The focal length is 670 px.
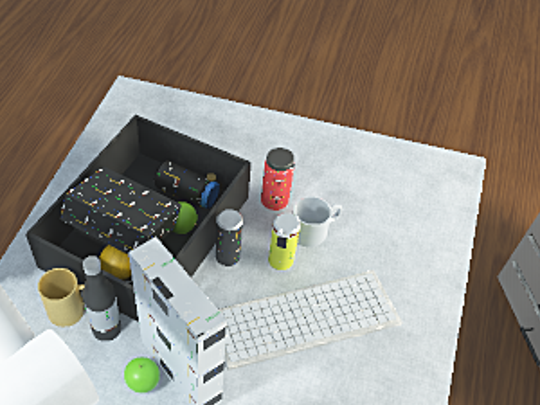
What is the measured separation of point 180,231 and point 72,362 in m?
0.775

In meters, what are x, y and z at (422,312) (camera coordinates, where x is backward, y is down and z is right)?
(-1.383, 0.221, 0.299)

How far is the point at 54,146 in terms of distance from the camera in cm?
244.6

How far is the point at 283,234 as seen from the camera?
1321 mm

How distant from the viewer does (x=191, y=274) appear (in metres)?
1.381

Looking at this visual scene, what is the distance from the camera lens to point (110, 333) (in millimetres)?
1256

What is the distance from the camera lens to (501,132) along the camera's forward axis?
2.648m

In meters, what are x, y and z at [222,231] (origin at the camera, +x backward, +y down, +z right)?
(-1.321, 0.057, -0.095)

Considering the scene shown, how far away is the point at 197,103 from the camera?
5.681 ft

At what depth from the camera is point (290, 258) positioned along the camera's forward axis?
138.9cm

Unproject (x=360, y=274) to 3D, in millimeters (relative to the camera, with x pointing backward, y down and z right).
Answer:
(-1412, 150, 184)

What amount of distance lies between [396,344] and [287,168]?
41.5 cm

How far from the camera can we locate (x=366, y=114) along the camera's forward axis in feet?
8.747

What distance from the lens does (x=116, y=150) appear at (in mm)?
1481

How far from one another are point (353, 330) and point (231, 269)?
0.916ft
